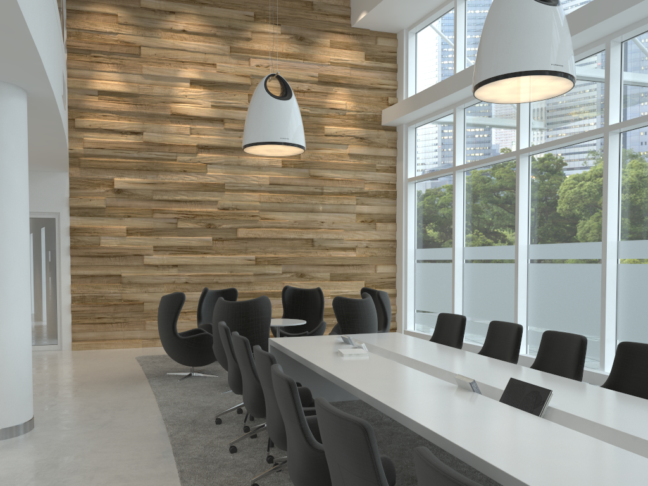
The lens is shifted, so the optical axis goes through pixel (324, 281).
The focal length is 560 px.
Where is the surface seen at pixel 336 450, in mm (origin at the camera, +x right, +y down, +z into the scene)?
(49, 663, 2211)

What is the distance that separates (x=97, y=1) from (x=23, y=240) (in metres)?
6.61

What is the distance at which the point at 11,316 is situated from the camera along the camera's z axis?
492cm

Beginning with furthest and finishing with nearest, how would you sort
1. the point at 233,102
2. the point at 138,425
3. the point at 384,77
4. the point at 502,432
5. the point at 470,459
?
the point at 384,77 → the point at 233,102 → the point at 138,425 → the point at 502,432 → the point at 470,459

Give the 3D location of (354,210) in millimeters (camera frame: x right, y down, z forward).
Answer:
(600, -1426, 11199)

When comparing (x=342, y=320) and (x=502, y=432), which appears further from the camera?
(x=342, y=320)

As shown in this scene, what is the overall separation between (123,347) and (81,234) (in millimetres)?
2109

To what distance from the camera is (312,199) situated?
10.9m

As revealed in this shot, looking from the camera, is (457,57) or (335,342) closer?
(335,342)

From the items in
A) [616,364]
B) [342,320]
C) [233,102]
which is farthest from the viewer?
[233,102]

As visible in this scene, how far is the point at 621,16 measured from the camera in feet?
20.6

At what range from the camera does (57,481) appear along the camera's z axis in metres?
3.97

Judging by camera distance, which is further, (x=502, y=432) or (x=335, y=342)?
(x=335, y=342)

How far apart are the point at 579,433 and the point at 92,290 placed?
8.94m

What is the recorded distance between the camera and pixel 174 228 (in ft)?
33.5

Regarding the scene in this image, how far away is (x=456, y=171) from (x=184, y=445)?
6.97 metres

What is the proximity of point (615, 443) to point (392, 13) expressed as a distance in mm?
9655

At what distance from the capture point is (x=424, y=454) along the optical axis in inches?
66.8

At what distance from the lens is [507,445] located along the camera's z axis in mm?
2472

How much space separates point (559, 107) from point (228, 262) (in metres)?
6.10

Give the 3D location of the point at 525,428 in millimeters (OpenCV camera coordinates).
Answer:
(982, 712, 2733)

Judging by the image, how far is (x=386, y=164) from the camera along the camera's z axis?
448 inches

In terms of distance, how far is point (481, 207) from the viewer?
9370mm
